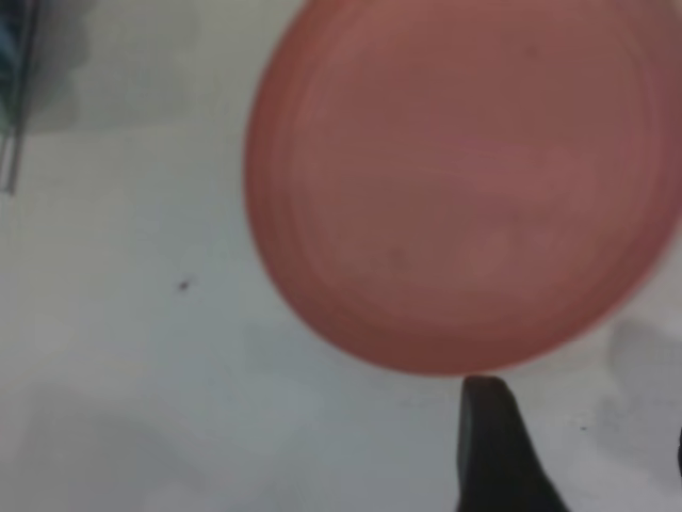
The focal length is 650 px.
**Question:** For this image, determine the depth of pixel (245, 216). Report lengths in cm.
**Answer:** Approx. 35.0 cm

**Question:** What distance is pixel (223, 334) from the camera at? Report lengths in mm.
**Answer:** Approx. 349 mm

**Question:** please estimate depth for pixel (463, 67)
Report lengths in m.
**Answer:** Approx. 0.300 m

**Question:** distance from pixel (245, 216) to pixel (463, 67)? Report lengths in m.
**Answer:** Approx. 0.135 m

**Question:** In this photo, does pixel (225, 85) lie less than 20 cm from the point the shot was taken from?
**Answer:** Nope

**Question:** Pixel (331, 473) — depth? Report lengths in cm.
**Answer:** Approx. 31.2 cm

